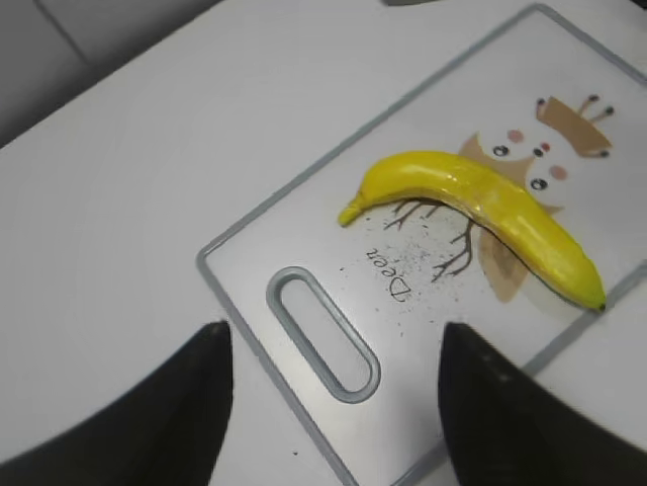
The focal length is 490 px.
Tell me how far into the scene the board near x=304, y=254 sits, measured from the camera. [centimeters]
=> Close to 38.1 cm.
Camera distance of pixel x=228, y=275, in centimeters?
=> Pixel x=228, y=275 sits about 38.6 cm away.
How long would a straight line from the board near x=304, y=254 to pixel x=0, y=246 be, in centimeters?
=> Around 27.3 cm.
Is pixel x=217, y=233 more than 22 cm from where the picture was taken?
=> yes
